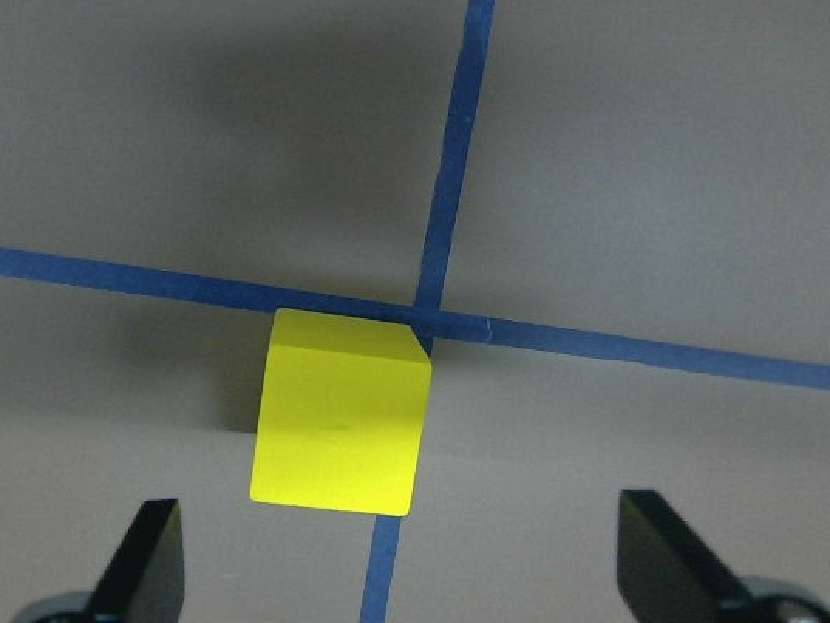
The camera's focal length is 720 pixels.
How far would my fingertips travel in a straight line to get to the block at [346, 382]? roughly 2.3 in
